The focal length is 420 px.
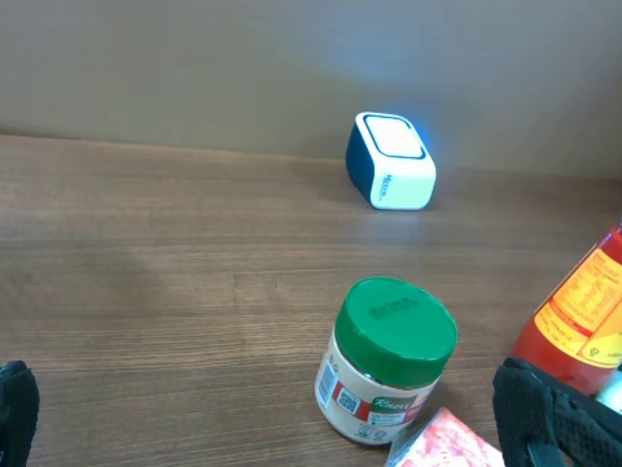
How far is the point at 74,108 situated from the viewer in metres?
0.521

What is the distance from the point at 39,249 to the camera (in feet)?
1.135

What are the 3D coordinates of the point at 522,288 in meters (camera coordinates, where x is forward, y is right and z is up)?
(0.460, 0.222, -0.058)

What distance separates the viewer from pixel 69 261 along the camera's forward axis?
1.122 feet

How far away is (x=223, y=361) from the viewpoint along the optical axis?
0.964 feet

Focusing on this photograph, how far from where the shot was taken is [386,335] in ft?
0.763

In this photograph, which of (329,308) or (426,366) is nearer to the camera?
(426,366)

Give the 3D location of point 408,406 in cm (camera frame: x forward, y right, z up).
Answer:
(24.6, 5.6, -9.9)

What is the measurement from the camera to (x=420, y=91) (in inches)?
25.28

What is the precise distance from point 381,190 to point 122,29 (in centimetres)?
37.1

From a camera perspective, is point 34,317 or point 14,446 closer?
point 14,446

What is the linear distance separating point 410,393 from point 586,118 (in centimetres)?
71.8

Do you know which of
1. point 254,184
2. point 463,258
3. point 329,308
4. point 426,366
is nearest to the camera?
point 426,366

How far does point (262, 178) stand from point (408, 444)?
379mm

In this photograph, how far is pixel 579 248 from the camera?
1.875 feet

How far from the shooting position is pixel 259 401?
274mm

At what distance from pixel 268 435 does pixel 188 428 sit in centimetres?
4.9

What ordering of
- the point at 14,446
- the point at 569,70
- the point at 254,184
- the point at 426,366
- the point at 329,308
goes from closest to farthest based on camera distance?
1. the point at 14,446
2. the point at 426,366
3. the point at 329,308
4. the point at 254,184
5. the point at 569,70

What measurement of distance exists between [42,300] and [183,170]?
10.26 inches

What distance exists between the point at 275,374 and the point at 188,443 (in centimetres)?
7.6

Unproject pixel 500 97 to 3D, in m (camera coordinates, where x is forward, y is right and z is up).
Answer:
(0.686, 0.297, 0.213)

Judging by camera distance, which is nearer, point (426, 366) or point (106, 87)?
point (426, 366)

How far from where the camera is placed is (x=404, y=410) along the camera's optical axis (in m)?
0.247
